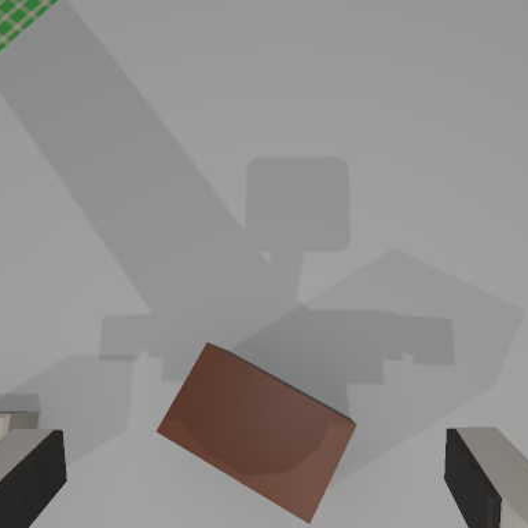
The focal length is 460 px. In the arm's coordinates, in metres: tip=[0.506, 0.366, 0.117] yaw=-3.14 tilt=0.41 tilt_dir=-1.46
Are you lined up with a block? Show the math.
Block: pixel (259, 431)
Where the gripper would land: (284, 426)
Error right in the image ≈ -0.009 m
Error up in the image ≈ -0.002 m
Image right, in the arm's axes = (cos(yaw), sin(yaw)) = (cos(-3.14), sin(-3.14)) = (-1.000, -0.002)
Image up, in the arm's axes = (-sin(yaw), cos(yaw)) = (0.002, -1.000)
Move = error right · image right + error up · image up = -0.009 · (-1.000, -0.002) + (-0.002) · (0.002, -1.000) = (0.009, 0.002) m
Goal = tip + move = (0.506, 0.366) + (0.009, 0.002) = (0.515, 0.368) m
Distance to move = √(0.009² + 0.002²) = 0.009 m
Lined up (within 0.02 m)? 0.009 < 0.02, so yes
